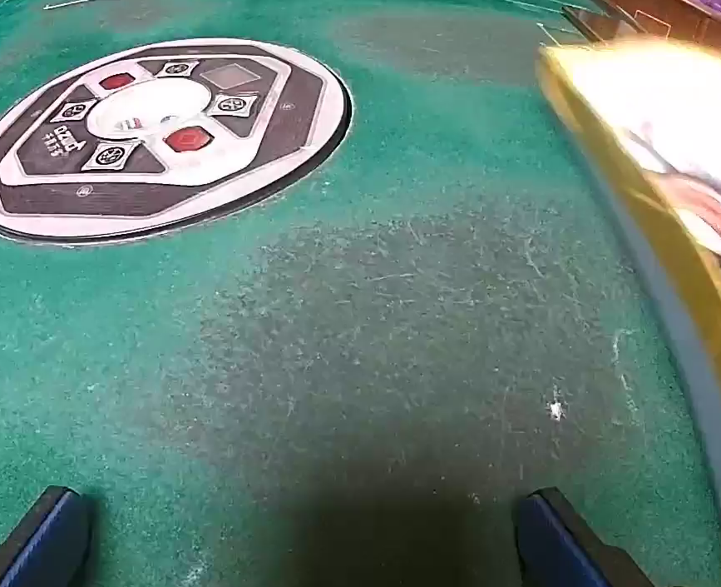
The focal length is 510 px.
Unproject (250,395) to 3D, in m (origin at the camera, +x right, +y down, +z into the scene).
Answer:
(-0.029, 0.027, 0.130)

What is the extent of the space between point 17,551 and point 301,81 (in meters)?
0.244

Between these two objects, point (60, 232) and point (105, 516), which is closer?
point (105, 516)

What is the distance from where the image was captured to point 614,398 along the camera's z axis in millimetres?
140

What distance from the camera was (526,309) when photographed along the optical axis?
0.523ft

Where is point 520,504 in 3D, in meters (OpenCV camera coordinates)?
(0.040, 0.050, 0.113)

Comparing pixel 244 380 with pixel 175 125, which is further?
pixel 175 125

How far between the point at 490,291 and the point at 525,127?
0.402 feet

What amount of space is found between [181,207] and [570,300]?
0.141m

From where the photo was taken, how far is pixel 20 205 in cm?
17.6

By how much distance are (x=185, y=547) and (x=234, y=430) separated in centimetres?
3.3

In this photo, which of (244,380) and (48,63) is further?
(48,63)

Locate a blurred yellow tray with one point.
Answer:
(715,281)

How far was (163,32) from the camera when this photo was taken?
1.011ft

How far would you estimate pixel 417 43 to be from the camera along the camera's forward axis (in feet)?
1.008

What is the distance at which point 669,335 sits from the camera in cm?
15.7

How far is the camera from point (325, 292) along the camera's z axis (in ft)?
0.513

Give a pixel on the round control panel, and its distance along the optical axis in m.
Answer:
[158, 139], 0.208 m

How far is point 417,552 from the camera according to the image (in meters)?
0.107
